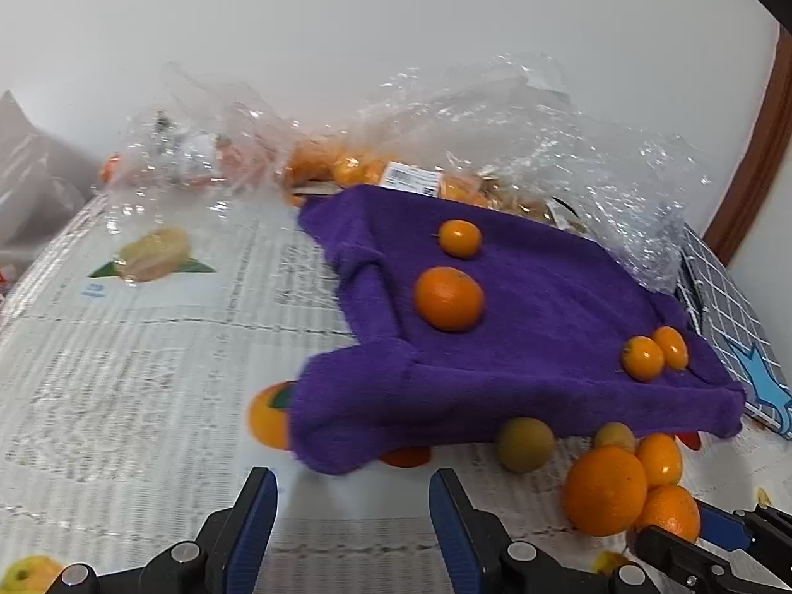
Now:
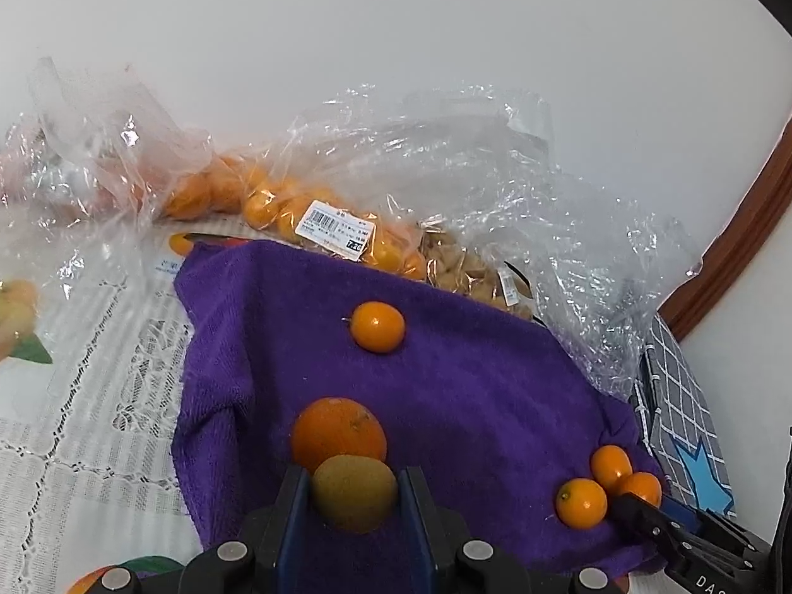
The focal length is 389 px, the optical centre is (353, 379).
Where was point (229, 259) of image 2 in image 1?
[341, 197]
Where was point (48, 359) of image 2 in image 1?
[210, 270]
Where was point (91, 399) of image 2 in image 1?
[255, 288]
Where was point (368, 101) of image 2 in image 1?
[416, 81]
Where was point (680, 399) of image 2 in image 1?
[729, 307]
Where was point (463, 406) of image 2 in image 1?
[535, 293]
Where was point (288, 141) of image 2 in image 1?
[359, 119]
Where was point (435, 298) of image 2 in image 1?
[501, 220]
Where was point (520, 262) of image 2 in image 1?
[563, 192]
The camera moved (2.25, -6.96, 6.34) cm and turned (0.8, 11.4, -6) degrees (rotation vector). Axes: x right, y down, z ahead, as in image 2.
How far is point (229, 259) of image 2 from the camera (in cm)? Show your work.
Match in image 1: (341, 197)
Lens distortion: too large to triangulate
Estimated depth ≈ 20.9 cm
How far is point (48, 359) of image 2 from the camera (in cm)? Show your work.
Match in image 1: (210, 270)
Lens distortion: too large to triangulate
Estimated depth ≈ 15.0 cm
